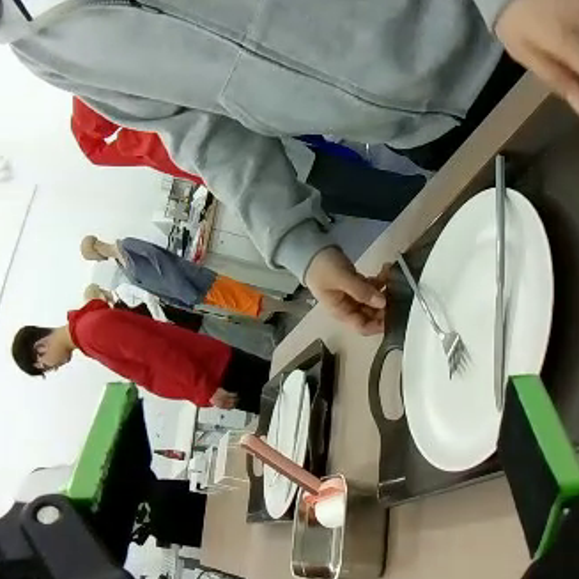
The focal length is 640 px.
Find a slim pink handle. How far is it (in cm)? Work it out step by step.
Location: (254, 443)
Opposite edges: (243, 437), (319, 488)
Size in pixels = sqrt((319 - 243)**2 + (488 - 437)**2) = 92 px
Actual size ~ 10.6 cm
Depth = focal length * actual size / size in pixels = 640 * 10.6 / 92 = 73.7 cm
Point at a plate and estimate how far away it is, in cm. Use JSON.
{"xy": [450, 411], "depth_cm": 57.7}
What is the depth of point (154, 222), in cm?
549.6
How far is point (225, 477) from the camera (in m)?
2.262
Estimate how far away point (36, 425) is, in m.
4.471
